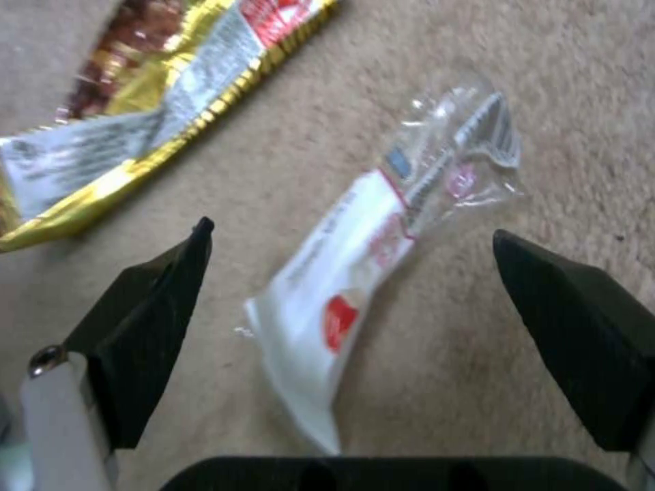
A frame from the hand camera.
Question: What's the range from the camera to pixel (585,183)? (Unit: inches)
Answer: About 5.4in from the camera.

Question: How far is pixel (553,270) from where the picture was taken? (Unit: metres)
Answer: I'd estimate 0.091m.

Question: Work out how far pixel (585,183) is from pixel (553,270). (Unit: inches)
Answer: Roughly 2.7in in a straight line.

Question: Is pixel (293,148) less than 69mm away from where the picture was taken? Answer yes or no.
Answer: No.

